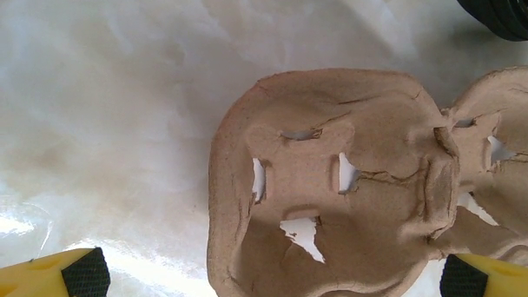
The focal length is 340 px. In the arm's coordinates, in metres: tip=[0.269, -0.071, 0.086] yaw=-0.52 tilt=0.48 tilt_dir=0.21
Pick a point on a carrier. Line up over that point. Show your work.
Carrier: pixel (339, 193)
Where the gripper would land: (242, 225)
Gap right in the image ≈ 0.065 m
Gap up in the image ≈ -0.004 m
Image right, in the arm's axes = (cos(yaw), sin(yaw)) = (cos(-0.52), sin(-0.52)) = (0.868, -0.497)
Image up, in the arm's axes = (-sin(yaw), cos(yaw)) = (0.497, 0.868)
Move = gap right * image right + gap up * image up = 0.065 * (0.868, -0.497) + (-0.004) * (0.497, 0.868) = (0.054, -0.036) m
Target = tip + move = (0.269, -0.071) + (0.054, -0.036) = (0.323, -0.107) m
Length of the move = sqrt(0.054^2 + (-0.036)^2) = 0.065 m
Lined up before moving (within 0.02 m)? 0.065 >= 0.02, so no
